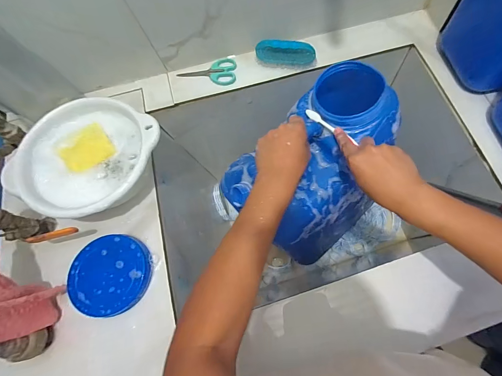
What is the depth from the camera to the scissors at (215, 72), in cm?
58.6
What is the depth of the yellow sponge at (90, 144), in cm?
47.3
